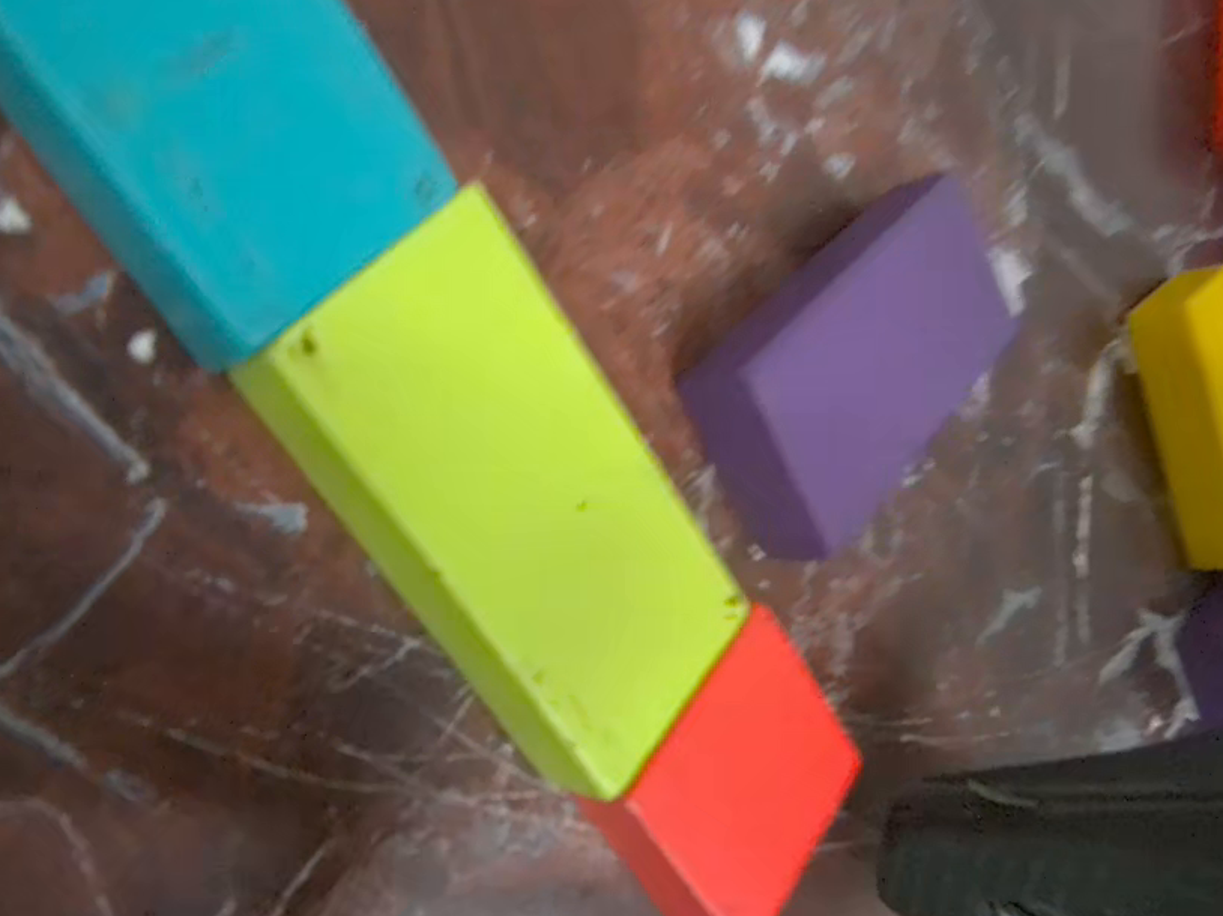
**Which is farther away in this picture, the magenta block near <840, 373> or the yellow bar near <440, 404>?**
The magenta block.

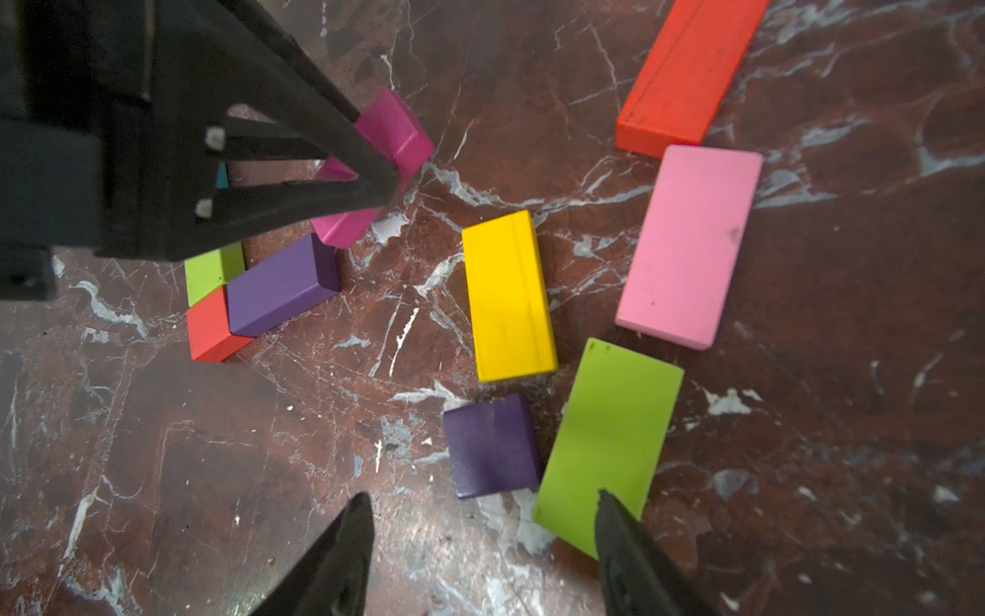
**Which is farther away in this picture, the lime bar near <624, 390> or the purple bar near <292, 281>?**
The purple bar.

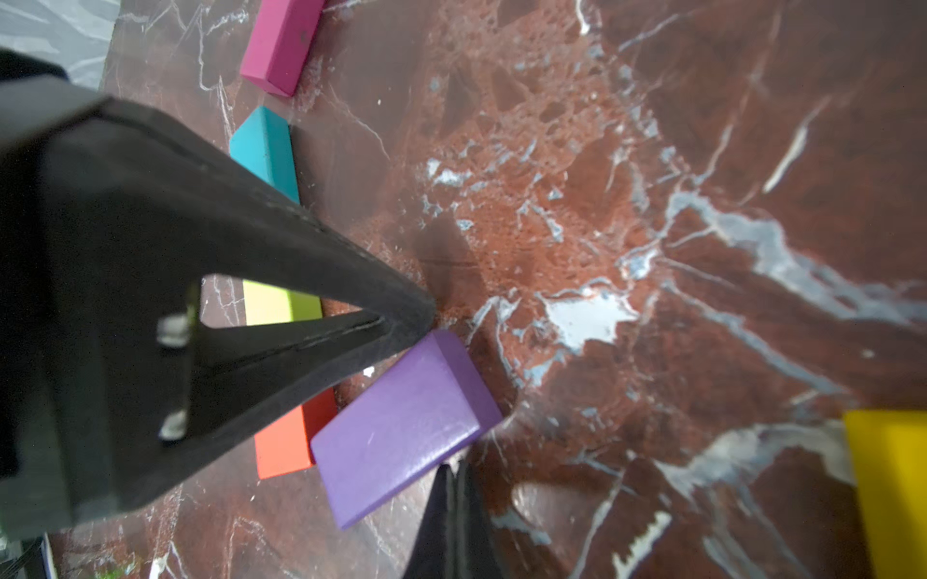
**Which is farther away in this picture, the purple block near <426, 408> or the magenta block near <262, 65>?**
The magenta block.

